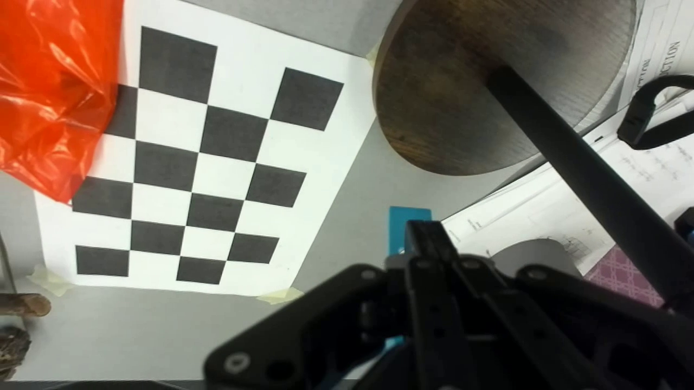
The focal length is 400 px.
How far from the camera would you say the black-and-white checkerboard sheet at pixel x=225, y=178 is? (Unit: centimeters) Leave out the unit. 30.1
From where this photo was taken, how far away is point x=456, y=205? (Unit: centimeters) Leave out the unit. 36.6
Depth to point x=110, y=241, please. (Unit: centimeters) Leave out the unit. 33.0
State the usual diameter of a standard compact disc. A standard compact disc is 12 centimetres across.
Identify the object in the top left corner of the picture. It is a shiny, crinkled orange-red plastic bag.
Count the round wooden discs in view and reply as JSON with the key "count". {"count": 1}
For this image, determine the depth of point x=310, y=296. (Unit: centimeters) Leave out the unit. 11.0
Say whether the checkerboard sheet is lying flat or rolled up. Lying flat
